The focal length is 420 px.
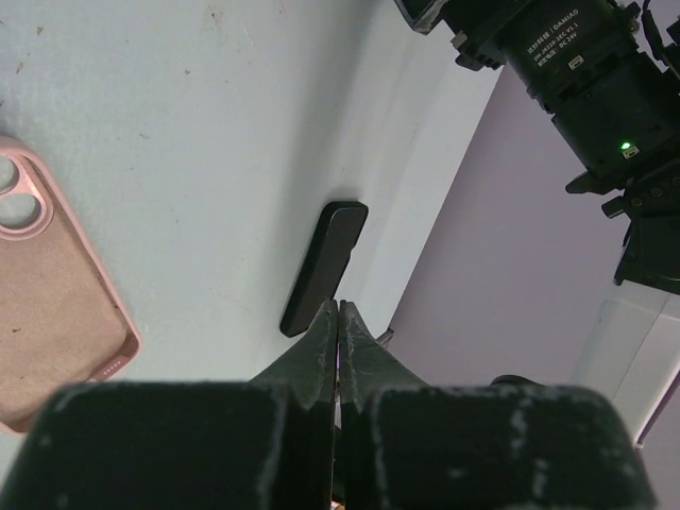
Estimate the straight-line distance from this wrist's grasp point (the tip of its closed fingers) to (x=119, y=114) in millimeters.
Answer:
132

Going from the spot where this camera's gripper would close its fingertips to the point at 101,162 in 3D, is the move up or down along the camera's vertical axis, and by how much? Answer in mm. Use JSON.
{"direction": "up", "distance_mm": 62}

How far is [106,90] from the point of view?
17.4 centimetres

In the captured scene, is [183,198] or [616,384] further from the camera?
[616,384]

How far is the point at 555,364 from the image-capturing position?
0.722 m

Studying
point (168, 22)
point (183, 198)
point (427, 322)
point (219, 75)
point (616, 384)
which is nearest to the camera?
point (168, 22)

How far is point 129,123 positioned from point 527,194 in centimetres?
64.0

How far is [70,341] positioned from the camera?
0.219 metres

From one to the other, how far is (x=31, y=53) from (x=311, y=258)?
273 millimetres

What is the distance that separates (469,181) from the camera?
0.725 metres

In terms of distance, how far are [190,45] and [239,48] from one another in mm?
31

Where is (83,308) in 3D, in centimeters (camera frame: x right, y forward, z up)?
(-13.7, 21.6, -2.6)

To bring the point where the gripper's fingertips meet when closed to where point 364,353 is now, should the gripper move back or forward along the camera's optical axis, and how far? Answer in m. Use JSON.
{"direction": "back", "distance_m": 0.056}

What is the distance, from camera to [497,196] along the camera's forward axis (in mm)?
708

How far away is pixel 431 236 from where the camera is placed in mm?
780

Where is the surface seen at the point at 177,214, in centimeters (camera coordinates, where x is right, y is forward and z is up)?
(-9.6, 24.1, 2.6)

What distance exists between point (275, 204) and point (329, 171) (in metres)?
0.065

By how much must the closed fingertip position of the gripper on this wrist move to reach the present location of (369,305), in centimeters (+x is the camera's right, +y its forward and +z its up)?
(4.2, 50.5, -5.6)

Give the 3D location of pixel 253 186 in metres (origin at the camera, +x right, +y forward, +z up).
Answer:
(-0.062, 0.284, 0.049)

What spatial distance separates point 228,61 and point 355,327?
0.173 meters

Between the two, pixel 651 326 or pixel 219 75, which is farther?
pixel 651 326

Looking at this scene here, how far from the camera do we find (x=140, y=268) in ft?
0.781

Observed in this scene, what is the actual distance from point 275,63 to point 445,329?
0.668m

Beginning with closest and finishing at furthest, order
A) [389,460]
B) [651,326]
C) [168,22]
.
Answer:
[389,460] < [168,22] < [651,326]

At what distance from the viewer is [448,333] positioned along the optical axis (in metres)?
0.811

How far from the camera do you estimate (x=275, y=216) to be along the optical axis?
32.3 centimetres

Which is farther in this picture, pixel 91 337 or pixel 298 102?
pixel 298 102
